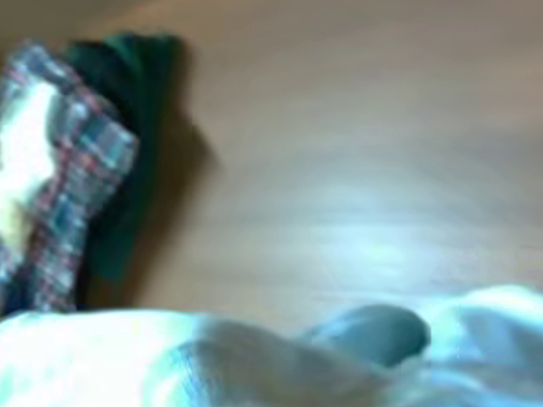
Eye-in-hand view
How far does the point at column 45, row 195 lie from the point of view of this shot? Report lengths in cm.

51.8 cm

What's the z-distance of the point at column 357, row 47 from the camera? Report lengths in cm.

43.0 cm

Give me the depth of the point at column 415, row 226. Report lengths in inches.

14.7 in

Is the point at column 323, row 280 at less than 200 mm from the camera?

No

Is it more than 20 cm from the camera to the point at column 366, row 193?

Yes

